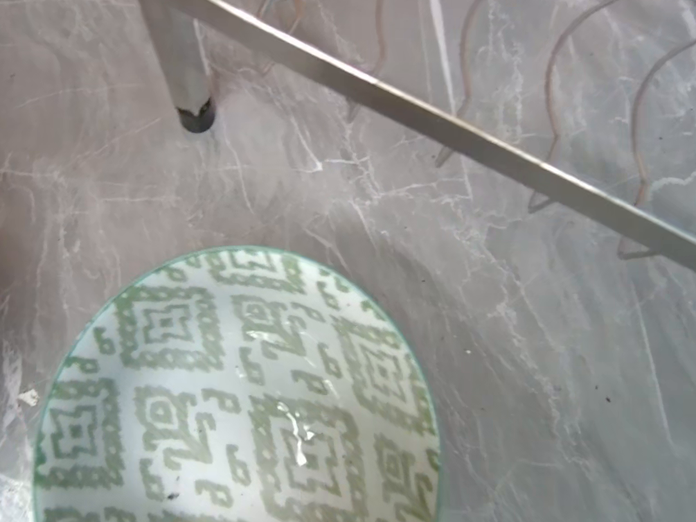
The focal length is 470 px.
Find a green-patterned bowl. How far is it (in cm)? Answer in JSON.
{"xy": [239, 449], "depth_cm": 14.5}
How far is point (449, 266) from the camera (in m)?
0.206
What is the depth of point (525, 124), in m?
0.220
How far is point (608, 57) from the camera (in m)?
0.228
